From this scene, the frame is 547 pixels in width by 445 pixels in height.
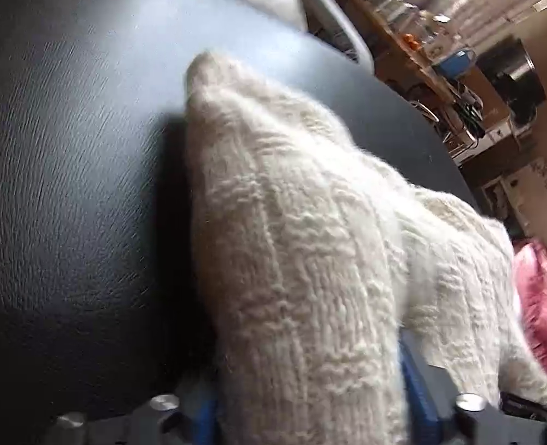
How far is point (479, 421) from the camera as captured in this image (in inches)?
2.27

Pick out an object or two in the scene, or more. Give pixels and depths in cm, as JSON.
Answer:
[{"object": "folded cream knitted sweater", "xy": [312, 282], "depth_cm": 8.6}, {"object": "cluttered shelf", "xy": [432, 48], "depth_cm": 125.7}, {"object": "pink cloth", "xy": [541, 293], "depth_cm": 92.0}]

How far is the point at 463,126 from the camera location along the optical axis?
1466 mm

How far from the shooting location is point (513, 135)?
77.91 inches

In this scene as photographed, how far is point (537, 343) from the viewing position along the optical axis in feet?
2.397

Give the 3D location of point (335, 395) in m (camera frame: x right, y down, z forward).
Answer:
(0.015, 0.043, 0.075)

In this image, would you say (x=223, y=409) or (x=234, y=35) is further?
(x=234, y=35)

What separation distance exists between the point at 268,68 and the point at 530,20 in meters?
2.282

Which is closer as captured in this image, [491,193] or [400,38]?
[400,38]

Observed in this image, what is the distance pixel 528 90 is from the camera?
70.05 inches

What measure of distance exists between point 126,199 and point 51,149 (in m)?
0.043

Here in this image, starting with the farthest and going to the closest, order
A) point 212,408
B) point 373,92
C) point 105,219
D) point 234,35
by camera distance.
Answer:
1. point 373,92
2. point 234,35
3. point 105,219
4. point 212,408

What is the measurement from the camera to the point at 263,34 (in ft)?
1.001

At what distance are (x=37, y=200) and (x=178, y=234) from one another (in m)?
0.065

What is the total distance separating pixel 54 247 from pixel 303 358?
9.8 centimetres

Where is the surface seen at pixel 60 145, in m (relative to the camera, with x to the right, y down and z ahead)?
(-0.096, -0.036, 0.125)

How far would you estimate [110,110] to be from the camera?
150 millimetres

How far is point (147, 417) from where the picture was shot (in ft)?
0.225
